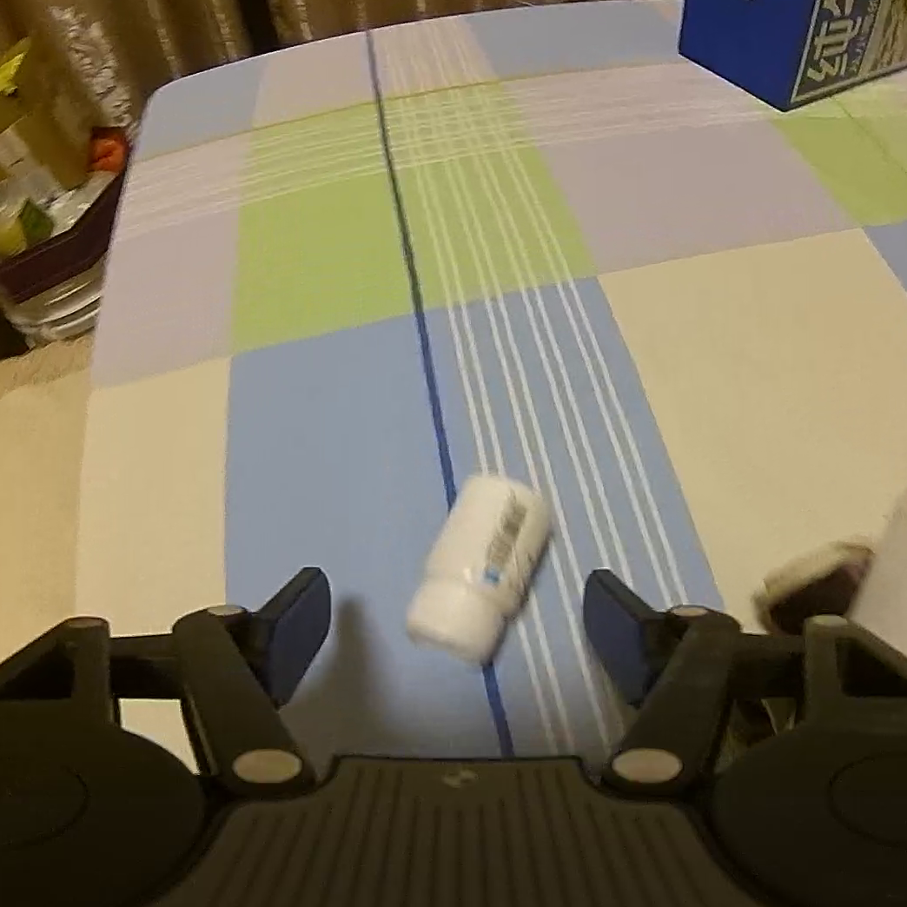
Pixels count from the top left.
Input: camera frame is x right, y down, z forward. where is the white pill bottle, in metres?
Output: (0.006, 0.036, 0.165)
